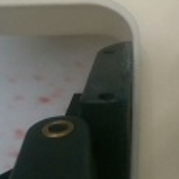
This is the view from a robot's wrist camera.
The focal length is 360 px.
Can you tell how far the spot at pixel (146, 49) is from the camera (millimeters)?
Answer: Roughly 112 mm from the viewpoint.
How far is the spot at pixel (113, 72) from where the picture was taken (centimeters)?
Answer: That's 8.6 cm.
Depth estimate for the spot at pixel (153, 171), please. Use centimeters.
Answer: 9.7 cm from the camera.
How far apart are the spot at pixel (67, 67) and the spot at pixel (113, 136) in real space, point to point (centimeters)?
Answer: Roughly 9.7 cm.
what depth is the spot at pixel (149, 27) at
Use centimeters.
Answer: That's 11.5 cm.
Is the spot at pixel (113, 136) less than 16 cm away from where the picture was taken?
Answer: yes
